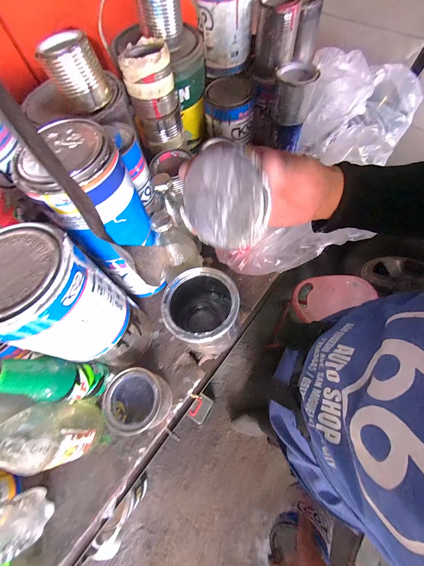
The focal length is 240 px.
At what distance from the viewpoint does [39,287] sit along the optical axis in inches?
7.41

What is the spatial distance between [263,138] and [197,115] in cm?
16.7

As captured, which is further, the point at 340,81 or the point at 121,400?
the point at 340,81

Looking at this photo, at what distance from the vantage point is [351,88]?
17.60 inches

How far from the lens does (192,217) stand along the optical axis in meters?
0.228

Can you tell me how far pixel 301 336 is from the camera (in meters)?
1.282

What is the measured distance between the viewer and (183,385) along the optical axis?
14.60 inches

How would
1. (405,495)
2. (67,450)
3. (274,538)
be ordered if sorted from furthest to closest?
1. (274,538)
2. (67,450)
3. (405,495)

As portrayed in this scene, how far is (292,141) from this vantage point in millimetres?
494

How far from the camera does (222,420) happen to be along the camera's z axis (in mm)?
1148

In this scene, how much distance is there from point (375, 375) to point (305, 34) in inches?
24.84

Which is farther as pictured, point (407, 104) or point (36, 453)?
point (407, 104)

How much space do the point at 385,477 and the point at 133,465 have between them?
0.309 m

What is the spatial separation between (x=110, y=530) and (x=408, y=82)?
1533 millimetres

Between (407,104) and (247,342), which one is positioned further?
(247,342)

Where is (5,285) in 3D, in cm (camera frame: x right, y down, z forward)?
(-16.6, 0.2, 19.3)

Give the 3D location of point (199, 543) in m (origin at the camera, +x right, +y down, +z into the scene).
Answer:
(-0.048, 1.039, 0.958)

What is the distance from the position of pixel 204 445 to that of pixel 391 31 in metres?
1.633

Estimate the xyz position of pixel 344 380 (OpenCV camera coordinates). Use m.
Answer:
(0.134, 0.099, 0.243)

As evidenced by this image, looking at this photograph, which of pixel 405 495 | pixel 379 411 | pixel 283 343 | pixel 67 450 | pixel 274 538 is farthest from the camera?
pixel 283 343

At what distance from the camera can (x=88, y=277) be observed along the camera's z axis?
0.229 metres

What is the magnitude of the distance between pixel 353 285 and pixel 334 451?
2.603 ft

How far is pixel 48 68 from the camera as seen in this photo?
0.325 meters
